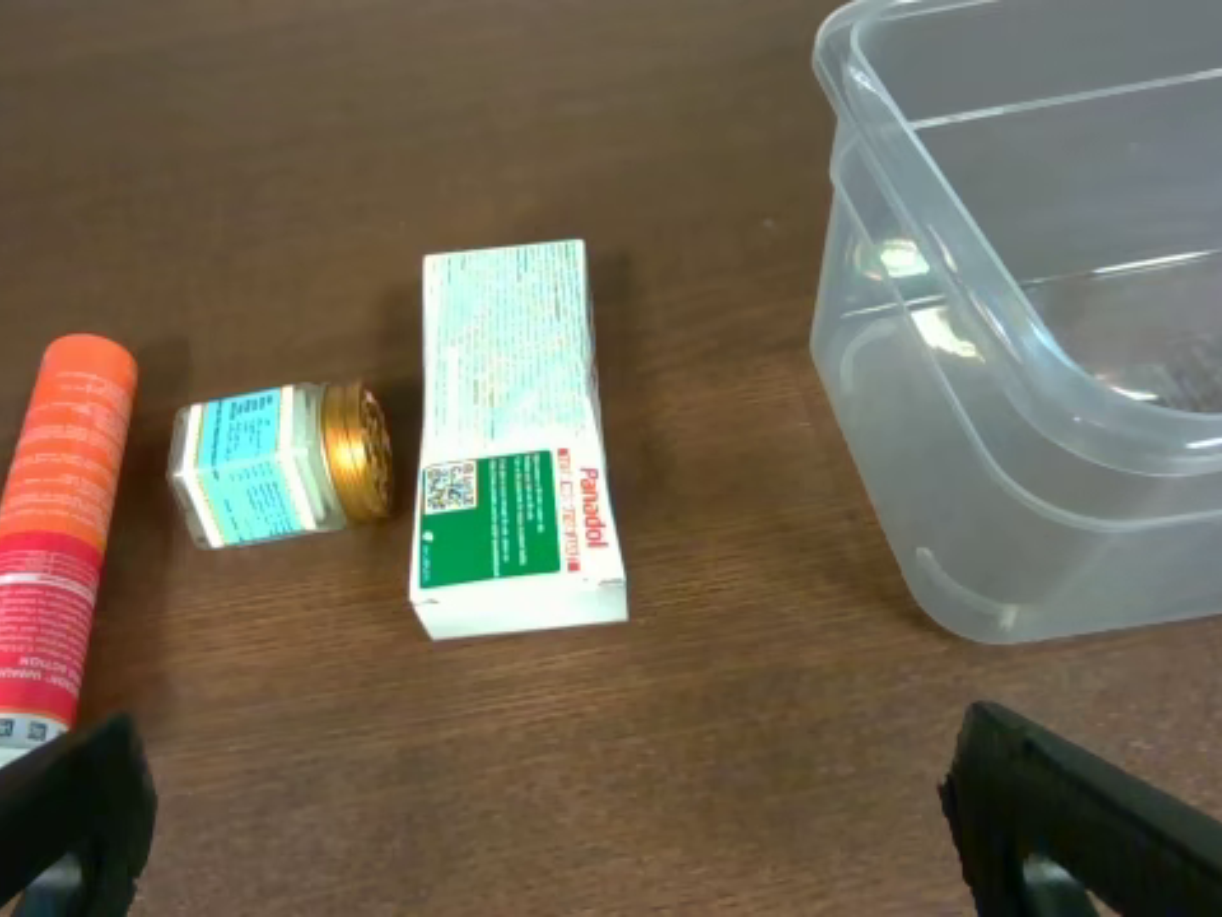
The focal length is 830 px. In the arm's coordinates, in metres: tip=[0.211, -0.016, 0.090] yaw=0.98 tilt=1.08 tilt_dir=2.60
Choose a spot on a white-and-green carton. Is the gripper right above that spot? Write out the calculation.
White-and-green carton: pixel (518, 559)
Spot straight below the gripper: (597, 893)
Gap right in the image ≈ -0.017 m
Gap up in the image ≈ 0.068 m
Image right, in the arm's axes = (cos(yaw), sin(yaw)) = (cos(0.98), sin(0.98)) = (0.557, 0.830)
Image up, in the arm's axes = (-sin(yaw), cos(yaw)) = (-0.830, 0.557)
Move = gap right * image right + gap up * image up = -0.017 * (0.557, 0.830) + 0.068 * (-0.830, 0.557) = (-0.066, 0.024) m
Goal = tip + move = (0.211, -0.016) + (-0.066, 0.024) = (0.145, 0.008) m
Distance to move = sqrt((-0.066)^2 + 0.024^2) = 0.070 m
Lined up (within 0.02 m)? 0.070 >= 0.02, so no
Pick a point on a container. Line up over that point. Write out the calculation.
Container: pixel (1090, 340)
Spot straight below the gripper: (597, 893)
Gap right in the image ≈ 0.154 m
Gap up in the image ≈ 0.150 m
Image right, in the arm's axes = (cos(yaw), sin(yaw)) = (cos(0.98), sin(0.98)) = (0.557, 0.830)
Image up, in the arm's axes = (-sin(yaw), cos(yaw)) = (-0.830, 0.557)
Move = gap right * image right + gap up * image up = 0.154 * (0.557, 0.830) + 0.150 * (-0.830, 0.557) = (-0.039, 0.211) m
Goal = tip + move = (0.211, -0.016) + (-0.039, 0.211) = (0.172, 0.195) m
Distance to move = sqrt((-0.039)^2 + 0.211^2) = 0.215 m
Lined up before moving (within 0.02 m)? 0.215 >= 0.02, so no
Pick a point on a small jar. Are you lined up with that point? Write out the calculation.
Small jar: pixel (281, 449)
Spot straight below the gripper: (597, 893)
Gap right in the image ≈ -0.078 m
Gap up in the image ≈ 0.097 m
Image right, in the arm's axes = (cos(yaw), sin(yaw)) = (cos(0.98), sin(0.98)) = (0.557, 0.830)
Image up, in the arm's axes = (-sin(yaw), cos(yaw)) = (-0.830, 0.557)
Move = gap right * image right + gap up * image up = -0.078 * (0.557, 0.830) + 0.097 * (-0.830, 0.557) = (-0.124, -0.011) m
Goal = tip + move = (0.211, -0.016) + (-0.124, -0.011) = (0.087, -0.027) m
Distance to move = sqrt((-0.124)^2 + (-0.011)^2) = 0.124 m
Lined up (within 0.02 m)? 0.124 >= 0.02, so no
